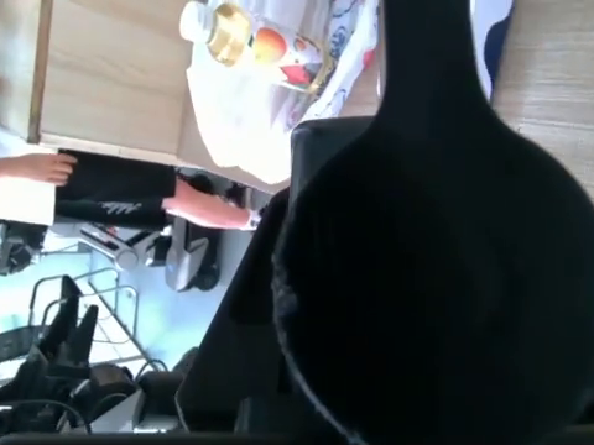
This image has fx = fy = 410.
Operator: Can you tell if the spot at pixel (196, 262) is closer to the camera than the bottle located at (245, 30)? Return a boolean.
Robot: False
